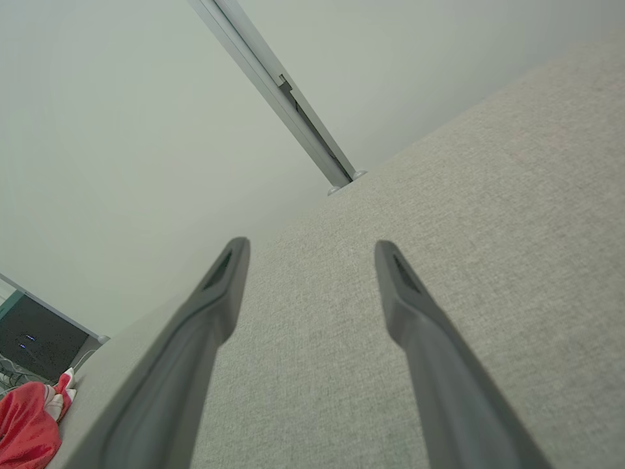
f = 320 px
From the lens, the surface at column 407, row 184 is about 12.7 inches away.
The vector from the surface at column 511, row 238 to the surface at column 579, row 307 has a length of 2.3 inches.
Measured from the camera, the surface at column 279, row 309 is 11.7 inches away.
From the look of it, the surface at column 511, row 238 is 7.9 inches from the camera.
The camera sees the surface at column 579, row 307 at a depth of 6.0 inches.
The distance between the camera and the surface at column 196, row 335 comes out to 2.9 inches.
The distance from the camera to the surface at column 286, row 380 is 9.1 inches.
The z-distance from the camera to the surface at column 599, row 255 is 6.4 inches.
